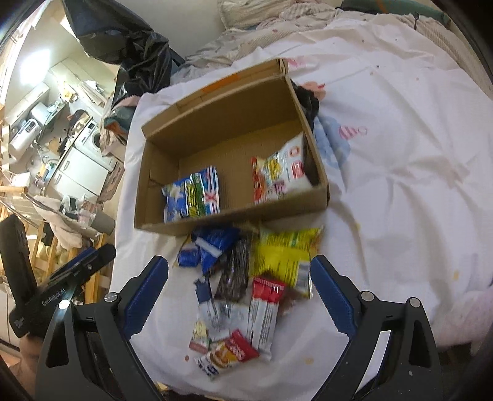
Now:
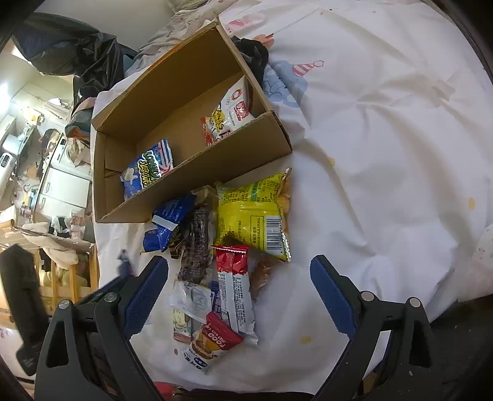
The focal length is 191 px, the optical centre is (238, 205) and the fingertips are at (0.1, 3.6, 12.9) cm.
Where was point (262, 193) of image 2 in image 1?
[300, 243]
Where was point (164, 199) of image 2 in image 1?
[208, 224]
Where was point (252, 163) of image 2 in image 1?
[292, 212]
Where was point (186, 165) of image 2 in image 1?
[243, 211]
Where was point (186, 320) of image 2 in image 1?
[206, 332]
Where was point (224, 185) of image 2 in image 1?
[265, 225]
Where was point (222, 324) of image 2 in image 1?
[243, 340]
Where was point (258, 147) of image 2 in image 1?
[304, 204]
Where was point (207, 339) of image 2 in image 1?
[227, 351]
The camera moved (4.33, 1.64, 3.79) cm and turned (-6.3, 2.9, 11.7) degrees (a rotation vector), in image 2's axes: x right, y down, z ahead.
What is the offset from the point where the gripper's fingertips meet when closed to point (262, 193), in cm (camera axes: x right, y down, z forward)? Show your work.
In image 1: (300, 243)
Lens distortion: too large to triangulate
Depth by eye ~ 17.1 cm
Right of the camera = (x - centre x) * depth / focal length = (262 - 238) * 17.1 / 191 = 2.1 cm
Down from the camera = (y - centre y) * depth / focal length = (193 - 205) * 17.1 / 191 = -1.1 cm
From the fingertips = (right, down, depth) - fingertips = (2.1, -1.1, 17.1) - (0.1, 3.6, 12.9) = (2.0, -4.7, 4.2) cm
Between the fingers? no
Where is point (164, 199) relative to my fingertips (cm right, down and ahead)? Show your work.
In image 1: (208, 224)
Lens distortion: too large to triangulate
Depth by eye ~ 22.0 cm
Right of the camera ~ -9.1 cm
Down from the camera ~ -0.8 cm
From the fingertips = (right, down, depth) - fingertips = (-9.1, -0.8, 22.0) - (0.1, 3.6, 12.9) = (-9.2, -4.4, 9.1) cm
Between the fingers? no
